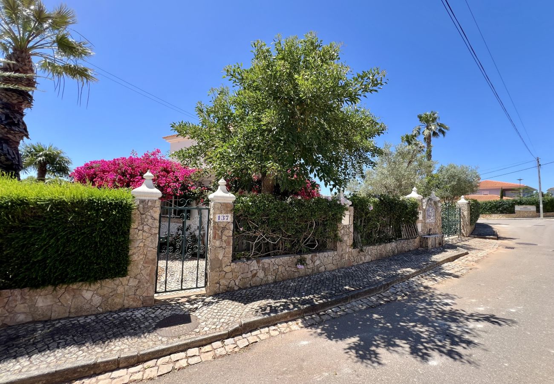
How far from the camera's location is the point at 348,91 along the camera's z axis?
18.4 feet

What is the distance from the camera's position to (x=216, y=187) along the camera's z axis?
26.7 ft

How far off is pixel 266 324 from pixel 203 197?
6275mm

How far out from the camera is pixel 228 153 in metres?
5.91

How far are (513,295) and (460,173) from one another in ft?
65.5

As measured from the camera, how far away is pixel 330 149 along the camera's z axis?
5605 millimetres

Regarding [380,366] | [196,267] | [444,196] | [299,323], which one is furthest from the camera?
[444,196]

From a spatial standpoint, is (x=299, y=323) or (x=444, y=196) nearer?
(x=299, y=323)

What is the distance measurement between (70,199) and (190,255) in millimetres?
4186

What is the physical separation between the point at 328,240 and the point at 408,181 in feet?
33.1

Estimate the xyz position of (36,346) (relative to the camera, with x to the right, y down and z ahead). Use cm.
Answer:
(-317, 203, 320)

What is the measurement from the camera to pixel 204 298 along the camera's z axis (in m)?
4.95

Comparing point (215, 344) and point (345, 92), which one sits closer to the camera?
point (215, 344)

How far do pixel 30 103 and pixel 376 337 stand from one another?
31.8 ft

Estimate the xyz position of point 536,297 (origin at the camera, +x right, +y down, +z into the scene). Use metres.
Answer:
(5.48, 2.22, 5.13)

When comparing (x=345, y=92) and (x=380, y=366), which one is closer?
(x=380, y=366)

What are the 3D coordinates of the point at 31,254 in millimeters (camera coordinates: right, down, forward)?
(-3748, 961, 3715)

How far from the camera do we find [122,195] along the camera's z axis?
4496mm

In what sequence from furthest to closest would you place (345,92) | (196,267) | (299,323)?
(196,267), (345,92), (299,323)

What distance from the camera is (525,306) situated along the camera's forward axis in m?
4.68

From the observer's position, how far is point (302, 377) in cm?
281

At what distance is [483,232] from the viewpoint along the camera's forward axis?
15.5 m

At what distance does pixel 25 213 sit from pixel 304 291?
16.8ft
